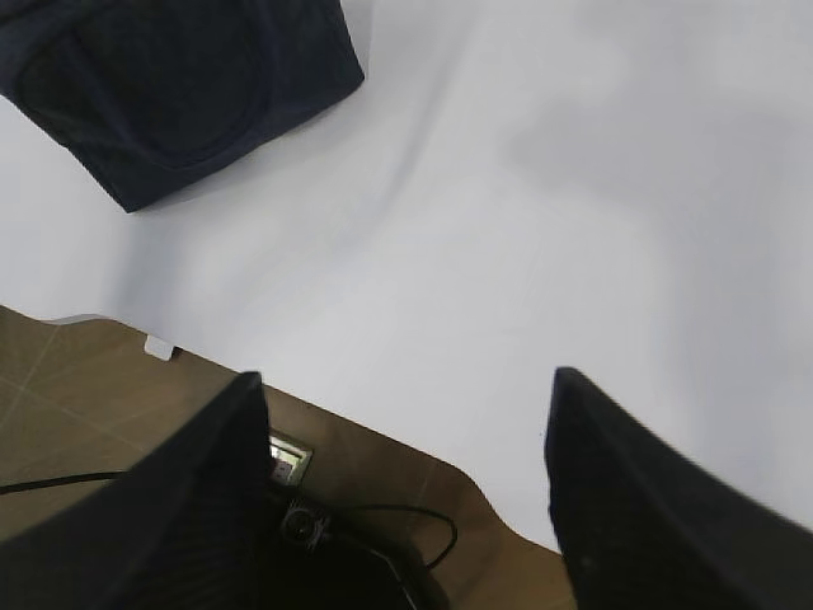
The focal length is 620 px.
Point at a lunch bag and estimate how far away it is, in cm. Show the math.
Pixel: (164, 89)
Edge pixels: (17, 106), (330, 106)
Span in the image = 330 − 17 = 313 px
Actual span ≈ 22.3 cm
Distance from the camera = focal length × actual span / span in the image = 620 × 22.3 / 313 = 44.2 cm
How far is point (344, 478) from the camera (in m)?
1.208
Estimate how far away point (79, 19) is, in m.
0.363
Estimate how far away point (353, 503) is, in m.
1.197
